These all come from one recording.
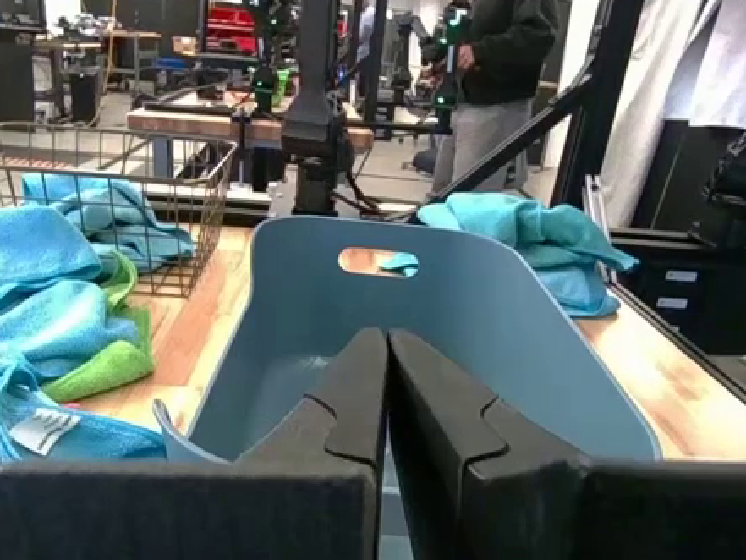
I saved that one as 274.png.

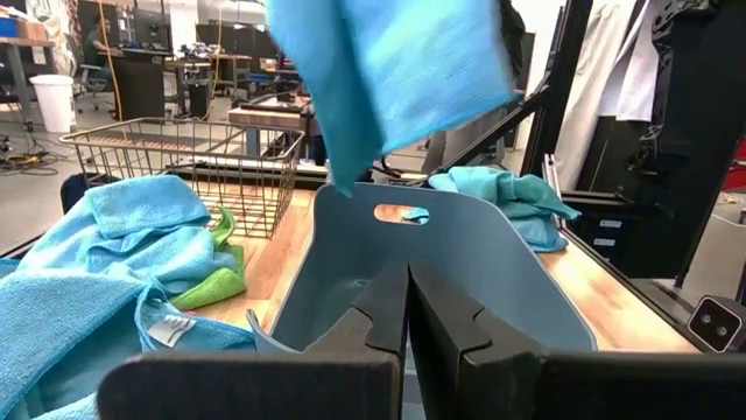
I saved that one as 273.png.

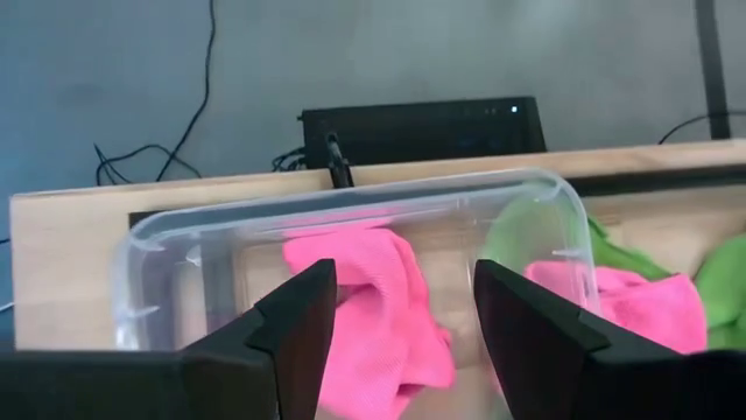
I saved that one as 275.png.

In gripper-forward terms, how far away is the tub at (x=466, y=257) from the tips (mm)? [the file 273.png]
The along-axis distance from the fingertips to the tub at (x=466, y=257) works out to 277 mm.
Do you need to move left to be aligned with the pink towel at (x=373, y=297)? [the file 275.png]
yes
